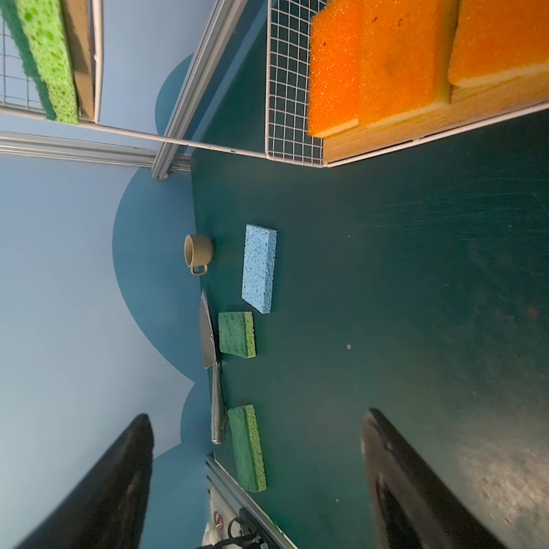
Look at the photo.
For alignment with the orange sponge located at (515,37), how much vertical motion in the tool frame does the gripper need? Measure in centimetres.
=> up by 11.4 cm
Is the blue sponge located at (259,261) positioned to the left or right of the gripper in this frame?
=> right
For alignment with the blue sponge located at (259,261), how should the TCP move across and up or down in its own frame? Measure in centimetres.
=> right by 1.2 cm, then down by 12.9 cm
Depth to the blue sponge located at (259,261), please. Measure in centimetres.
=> 47.7 cm
